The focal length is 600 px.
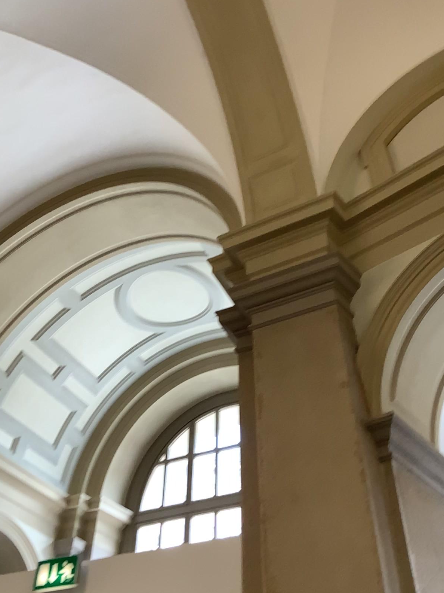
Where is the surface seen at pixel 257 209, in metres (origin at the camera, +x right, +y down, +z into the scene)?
(0.26, -0.64, 4.40)

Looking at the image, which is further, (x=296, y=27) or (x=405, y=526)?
(x=296, y=27)

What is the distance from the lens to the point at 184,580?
3.89 meters

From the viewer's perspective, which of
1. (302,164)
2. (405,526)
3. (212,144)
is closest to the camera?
(405,526)

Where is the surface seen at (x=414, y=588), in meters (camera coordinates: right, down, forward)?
(0.85, 1.28, 2.61)

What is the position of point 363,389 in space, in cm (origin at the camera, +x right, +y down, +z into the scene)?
(76, 49, 319)

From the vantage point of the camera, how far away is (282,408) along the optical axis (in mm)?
3209

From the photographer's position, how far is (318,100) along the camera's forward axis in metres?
4.41

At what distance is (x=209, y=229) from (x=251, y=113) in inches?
36.8

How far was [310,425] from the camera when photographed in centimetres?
306

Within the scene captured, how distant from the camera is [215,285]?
4.52 meters

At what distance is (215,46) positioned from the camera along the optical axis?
15.3 feet

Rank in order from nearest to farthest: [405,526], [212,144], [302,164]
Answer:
1. [405,526]
2. [302,164]
3. [212,144]

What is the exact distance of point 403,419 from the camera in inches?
140

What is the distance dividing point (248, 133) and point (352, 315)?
181cm

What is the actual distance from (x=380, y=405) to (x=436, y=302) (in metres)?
0.73

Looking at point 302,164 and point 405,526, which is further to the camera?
point 302,164

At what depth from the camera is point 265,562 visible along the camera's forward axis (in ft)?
8.90

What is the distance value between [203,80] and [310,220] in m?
1.58

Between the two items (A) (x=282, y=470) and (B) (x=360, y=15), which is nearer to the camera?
(A) (x=282, y=470)

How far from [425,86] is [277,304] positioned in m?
1.94

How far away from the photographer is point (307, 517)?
109 inches

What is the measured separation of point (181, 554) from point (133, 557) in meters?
0.39
